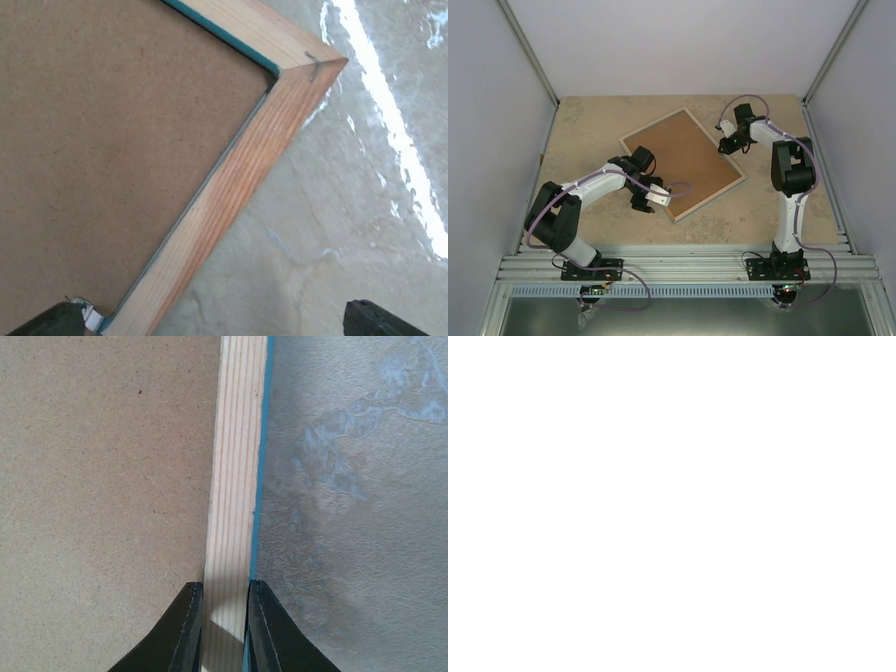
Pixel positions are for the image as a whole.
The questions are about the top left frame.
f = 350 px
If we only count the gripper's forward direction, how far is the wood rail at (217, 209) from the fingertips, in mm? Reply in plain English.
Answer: The approach-axis offset between the TCP and the wood rail at (217, 209) is 46 mm.
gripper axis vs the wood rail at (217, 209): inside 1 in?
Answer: Yes
